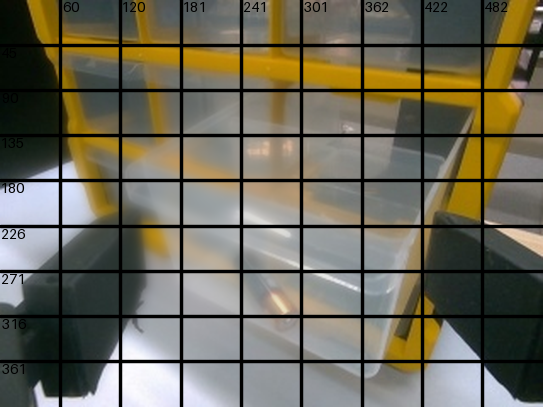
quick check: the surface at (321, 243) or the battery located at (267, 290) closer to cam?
surface at (321, 243)
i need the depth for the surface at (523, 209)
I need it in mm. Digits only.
1733
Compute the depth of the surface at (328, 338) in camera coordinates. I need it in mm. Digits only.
155
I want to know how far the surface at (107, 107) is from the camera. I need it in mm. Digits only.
355
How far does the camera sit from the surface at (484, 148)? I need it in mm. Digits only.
182
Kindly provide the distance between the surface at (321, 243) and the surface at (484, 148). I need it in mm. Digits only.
115
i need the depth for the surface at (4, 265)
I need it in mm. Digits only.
380
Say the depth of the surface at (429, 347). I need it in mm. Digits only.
253
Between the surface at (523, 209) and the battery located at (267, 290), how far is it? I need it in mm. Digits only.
1943
